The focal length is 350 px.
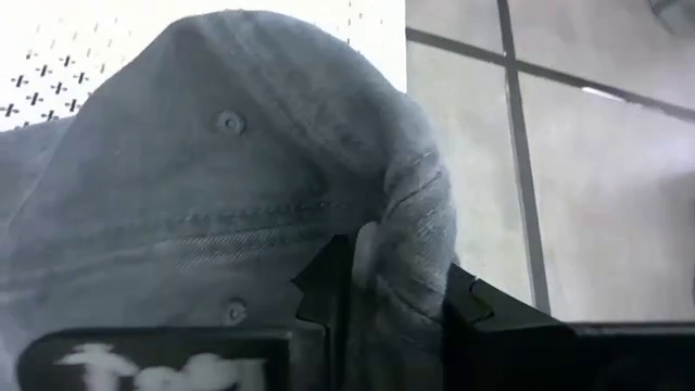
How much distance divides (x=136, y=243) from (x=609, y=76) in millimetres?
2603

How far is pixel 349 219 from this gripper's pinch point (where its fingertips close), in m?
0.015

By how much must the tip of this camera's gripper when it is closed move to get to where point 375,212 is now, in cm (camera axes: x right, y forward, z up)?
(-0.1, 0.2, 1.2)

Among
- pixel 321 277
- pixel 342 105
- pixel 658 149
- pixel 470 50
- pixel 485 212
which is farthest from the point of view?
pixel 658 149

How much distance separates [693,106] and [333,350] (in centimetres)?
312.9

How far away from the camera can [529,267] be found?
4.860 ft

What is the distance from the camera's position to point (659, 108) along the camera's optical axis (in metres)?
2.123

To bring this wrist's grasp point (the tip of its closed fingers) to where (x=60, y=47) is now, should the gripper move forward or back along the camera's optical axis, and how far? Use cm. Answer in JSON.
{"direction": "forward", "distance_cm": 7.5}

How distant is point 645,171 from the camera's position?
190.9 cm

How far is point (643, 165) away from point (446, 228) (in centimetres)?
245.2

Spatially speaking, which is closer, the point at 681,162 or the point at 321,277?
the point at 321,277

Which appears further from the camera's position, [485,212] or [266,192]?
[485,212]

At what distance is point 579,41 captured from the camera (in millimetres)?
2034

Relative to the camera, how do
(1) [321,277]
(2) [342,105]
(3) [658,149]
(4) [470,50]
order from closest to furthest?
1. (1) [321,277]
2. (2) [342,105]
3. (4) [470,50]
4. (3) [658,149]

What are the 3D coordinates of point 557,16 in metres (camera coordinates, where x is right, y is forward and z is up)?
(1.236, 2.032, 1.025)

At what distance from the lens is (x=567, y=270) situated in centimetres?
154.7

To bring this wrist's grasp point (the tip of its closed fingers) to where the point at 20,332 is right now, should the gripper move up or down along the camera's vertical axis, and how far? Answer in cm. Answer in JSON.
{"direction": "down", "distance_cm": 2.7}

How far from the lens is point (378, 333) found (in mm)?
84

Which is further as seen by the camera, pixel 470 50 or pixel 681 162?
pixel 681 162

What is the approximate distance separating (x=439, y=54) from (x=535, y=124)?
1.953 ft

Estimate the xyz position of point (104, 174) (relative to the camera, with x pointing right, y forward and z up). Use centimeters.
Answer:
(-7.9, 11.5, 0.6)

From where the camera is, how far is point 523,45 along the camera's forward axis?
1864mm

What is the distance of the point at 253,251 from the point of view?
0.116 meters

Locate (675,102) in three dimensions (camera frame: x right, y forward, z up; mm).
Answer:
(2046, 2161, 558)

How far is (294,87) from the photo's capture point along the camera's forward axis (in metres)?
0.107

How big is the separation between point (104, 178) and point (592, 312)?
1905mm
